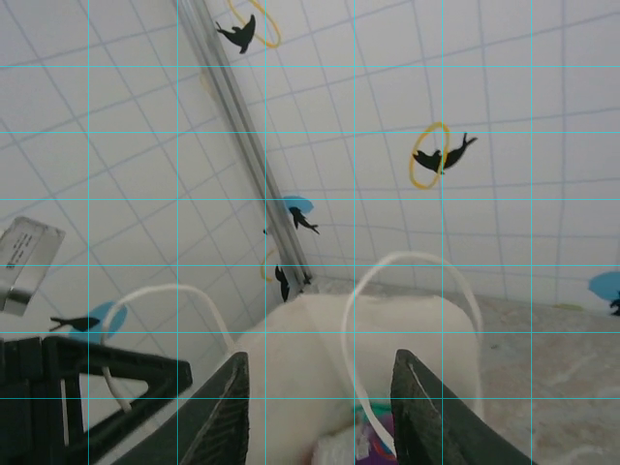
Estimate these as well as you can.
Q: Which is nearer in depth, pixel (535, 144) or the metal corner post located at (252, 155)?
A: pixel (535, 144)
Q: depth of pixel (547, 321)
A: Roughly 53 centimetres from the viewpoint.
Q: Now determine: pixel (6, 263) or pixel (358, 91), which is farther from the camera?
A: Pixel (358, 91), by depth.
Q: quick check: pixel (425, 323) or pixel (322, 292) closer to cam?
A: pixel (425, 323)
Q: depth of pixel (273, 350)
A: Pixel (273, 350) sits about 31 centimetres away.
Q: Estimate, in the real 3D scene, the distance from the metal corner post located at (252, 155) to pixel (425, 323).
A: About 52 centimetres apart.
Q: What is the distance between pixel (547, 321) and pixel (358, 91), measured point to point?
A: Roughly 42 centimetres in a straight line.
